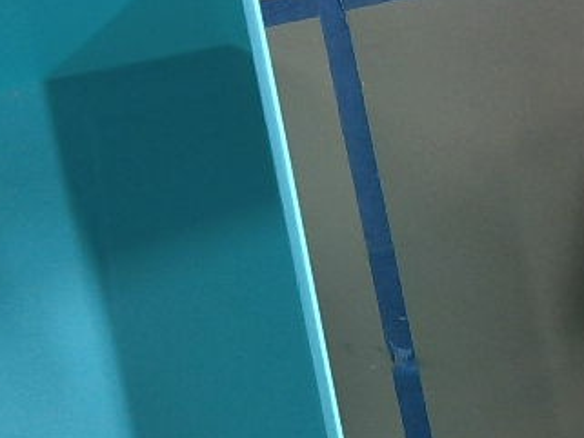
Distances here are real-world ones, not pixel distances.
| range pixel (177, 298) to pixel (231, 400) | 0.043 m |
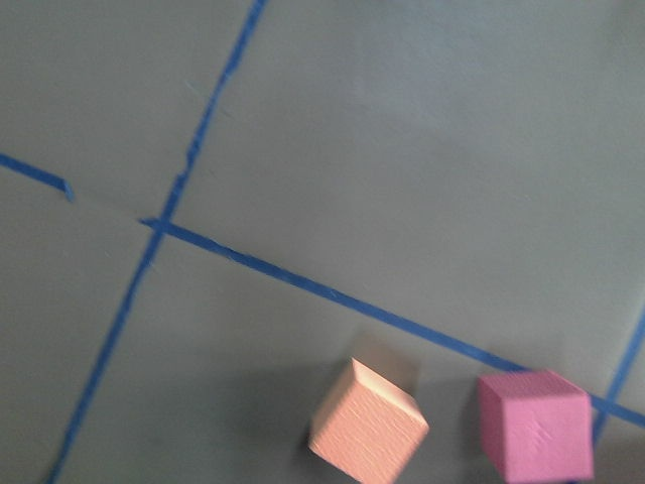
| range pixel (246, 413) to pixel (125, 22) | 0.348 m |
